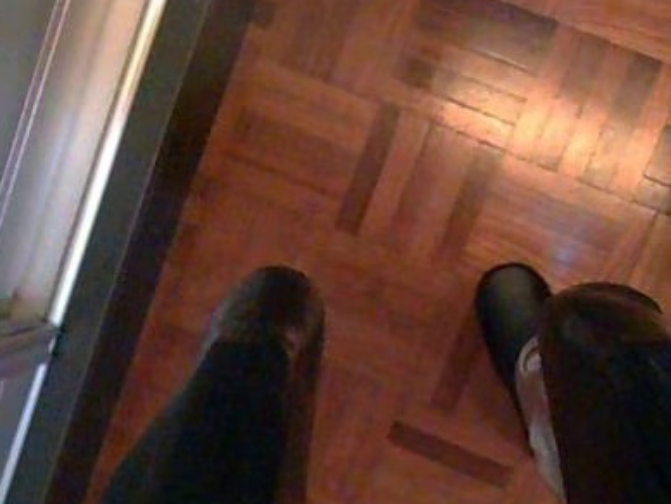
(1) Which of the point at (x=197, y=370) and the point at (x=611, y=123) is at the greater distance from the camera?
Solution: the point at (x=611, y=123)
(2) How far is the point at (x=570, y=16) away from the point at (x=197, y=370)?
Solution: 614 mm
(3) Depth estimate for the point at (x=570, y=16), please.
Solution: 605 mm
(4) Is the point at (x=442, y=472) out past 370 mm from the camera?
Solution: yes
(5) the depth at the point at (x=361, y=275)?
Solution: 654 mm
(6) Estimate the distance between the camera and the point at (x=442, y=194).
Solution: 636 mm
